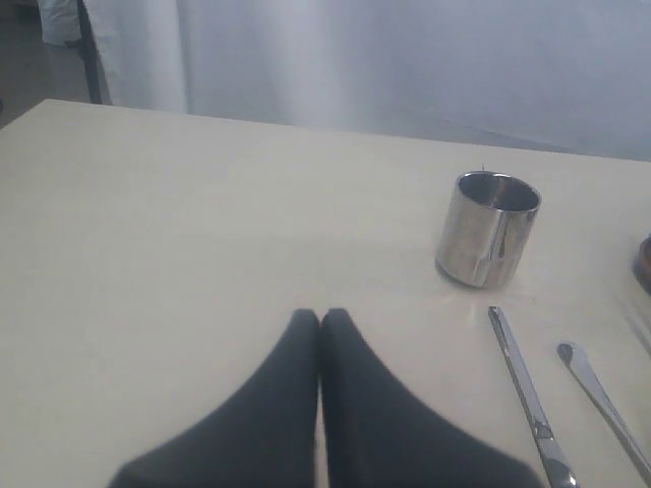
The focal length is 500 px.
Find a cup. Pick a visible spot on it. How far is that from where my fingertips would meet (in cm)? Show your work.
Where the fingertips would meet: at (330, 355), depth ≈ 12.0 cm
Cup: at (471, 254), depth ≈ 39.7 cm
Ahead = object depth − fingertip depth = 39.7 − 12.0 = 27.7 cm
Right of the fingertips ≈ 11.6 cm
Down from the fingertips ≈ -0.6 cm
Straight-line distance = √(ahead² + right² + down²) = √(27.7² + 11.6² + (-0.6)²) = 30.0 cm
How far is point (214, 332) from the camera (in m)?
0.353
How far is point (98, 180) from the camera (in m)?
0.517
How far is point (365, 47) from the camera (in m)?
0.844
